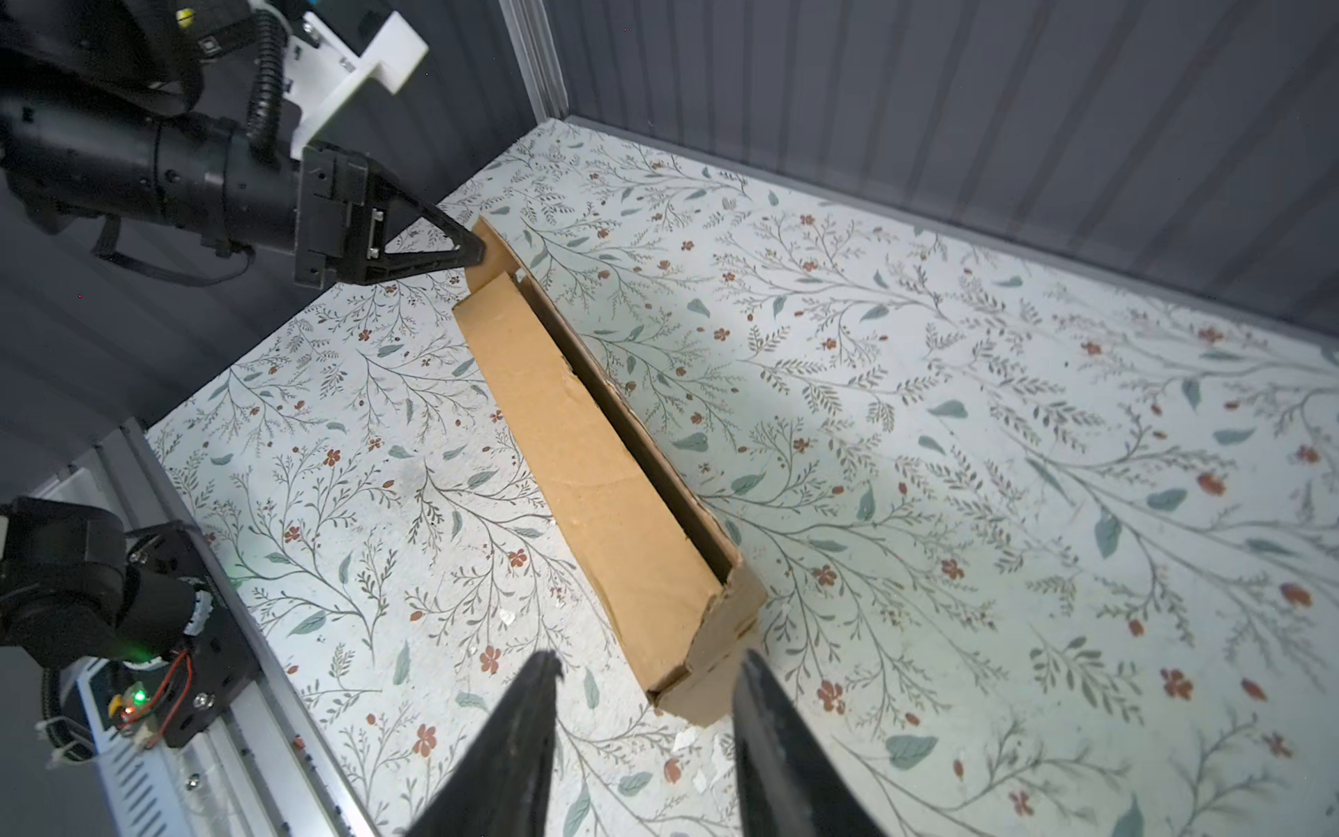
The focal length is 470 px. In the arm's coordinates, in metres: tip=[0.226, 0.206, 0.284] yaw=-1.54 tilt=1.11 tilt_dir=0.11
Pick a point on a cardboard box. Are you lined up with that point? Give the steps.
Cardboard box: at (676, 585)
Going straight down, the gripper lands at: (699, 746)
Offset right in the image ≈ 0.001 m
Offset up in the image ≈ 0.051 m
Image right, in the arm's axes = (cos(yaw), sin(yaw)) = (cos(-1.54), sin(-1.54)) = (0.031, -1.000)
Image up, in the arm's axes = (-sin(yaw), cos(yaw)) = (1.000, 0.031)
Move = offset right × image right + offset up × image up = 0.001 × (0.031, -1.000) + 0.051 × (1.000, 0.031) = (0.051, 0.001) m
Target = tip + move = (0.226, 0.206) + (0.051, 0.001) = (0.277, 0.207) m
Length of the move = √(0.051² + 0.001²) = 0.051 m
Lined up (within 0.02 m)? 0.051 ≥ 0.02, so no
